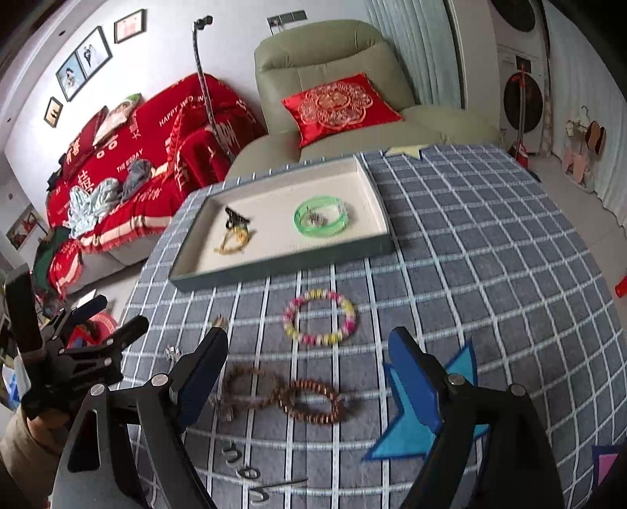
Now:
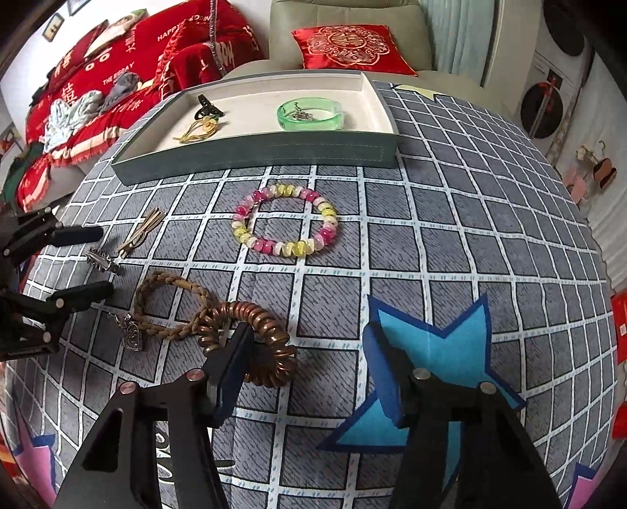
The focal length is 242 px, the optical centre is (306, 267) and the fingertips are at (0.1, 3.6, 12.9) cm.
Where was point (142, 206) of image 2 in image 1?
[205, 313]
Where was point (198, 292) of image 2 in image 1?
[269, 376]
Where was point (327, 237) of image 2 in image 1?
[349, 327]
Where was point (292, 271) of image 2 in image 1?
[330, 353]
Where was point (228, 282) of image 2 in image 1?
[289, 366]
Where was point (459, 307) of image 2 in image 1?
[448, 355]
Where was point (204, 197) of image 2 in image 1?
[256, 305]
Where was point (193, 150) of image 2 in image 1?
[239, 269]
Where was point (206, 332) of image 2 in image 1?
[281, 401]
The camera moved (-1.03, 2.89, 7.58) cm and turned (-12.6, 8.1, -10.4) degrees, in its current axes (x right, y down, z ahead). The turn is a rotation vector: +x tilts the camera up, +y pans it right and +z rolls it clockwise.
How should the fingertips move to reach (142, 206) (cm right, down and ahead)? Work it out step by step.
Match in image 1: (205, 313)
Lens distortion: too large to triangulate
Depth ≈ 18.7 cm
Right of the camera ≈ -15.8 cm
Down from the camera ≈ -5.8 cm
Offset = (right, down, depth) − fingertips = (-15.8, -5.8, 18.7) − (0.1, 3.6, 12.9) = (-15.9, -9.4, 5.8) cm
If I closed now, would that point be between the fingertips? no
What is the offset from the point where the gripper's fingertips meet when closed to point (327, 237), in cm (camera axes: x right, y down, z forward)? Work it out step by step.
Match in image 1: (349, 327)
Lens distortion: too large to triangulate
Depth ≈ 14.9 cm
Right of the camera = (x − centre x) × depth / focal length = (327 − 306) × 14.9 / 242 = 1.3 cm
Down from the camera = (y − centre y) × depth / focal length = (237 − 267) × 14.9 / 242 = -1.8 cm
Offset = (right, down, depth) − fingertips = (1.3, -1.8, 14.9) − (0.1, 3.6, 12.9) = (1.2, -5.4, 2.0) cm
If I closed now, would that point be between the fingertips? no
